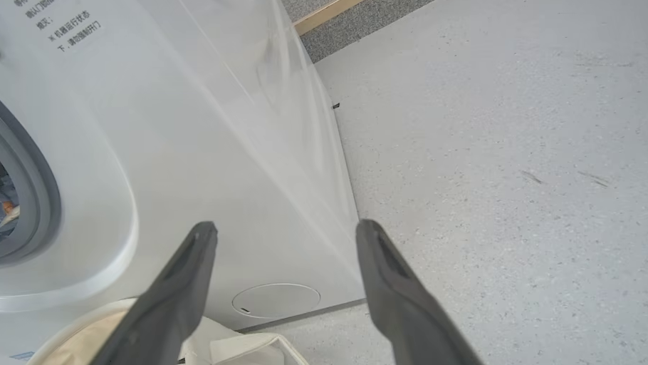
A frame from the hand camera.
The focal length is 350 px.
depth from camera for the point at (445, 220)
Answer in a sentence.

Judging by eye, the point at (445, 220) is 521 mm from the camera.

What depth would a depth sensor at the camera report for the washing machine located at (174, 68)? Answer in a sentence.

Seen from the camera, the washing machine located at (174, 68) lies at a depth of 188 mm.

Farther one, the point at (419, 64) or the point at (73, 136)? Answer in a sentence.

Of the two, the point at (419, 64) and the point at (73, 136), the farther is the point at (419, 64).

